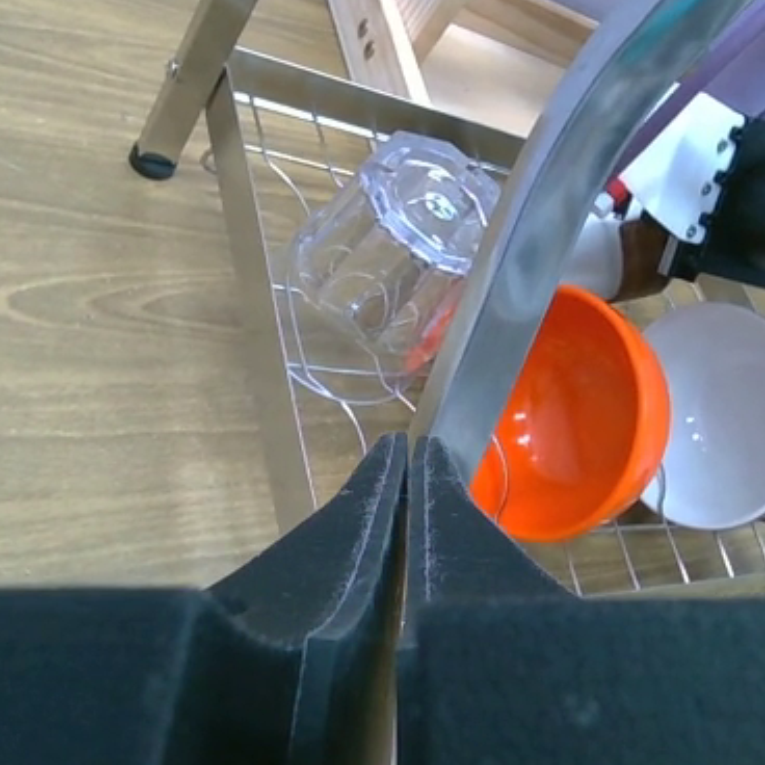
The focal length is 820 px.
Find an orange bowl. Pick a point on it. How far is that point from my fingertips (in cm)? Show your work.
Where the fingertips would meet: at (411, 455), depth ≈ 14.9 cm
Orange bowl: at (576, 447), depth ≈ 36.1 cm
Ahead = object depth - fingertip depth = 36.1 - 14.9 = 21.2 cm
Right of the fingertips ≈ 6.4 cm
Down from the fingertips ≈ 2.3 cm
Distance = √(ahead² + right² + down²) = √(21.2² + 6.4² + 2.3²) = 22.3 cm
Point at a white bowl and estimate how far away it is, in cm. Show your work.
Position in the image: (739, 379)
Edges: (725, 303), (746, 523)
Size in the image = √((746 - 725)² + (523 - 303)²) = 221 px
Actual size ≈ 10.6 cm
Depth = focal length × actual size / size in the image = 820 × 10.6 / 221 = 39.3 cm
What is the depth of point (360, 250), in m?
0.310
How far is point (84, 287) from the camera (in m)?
0.365
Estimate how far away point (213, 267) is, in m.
0.412
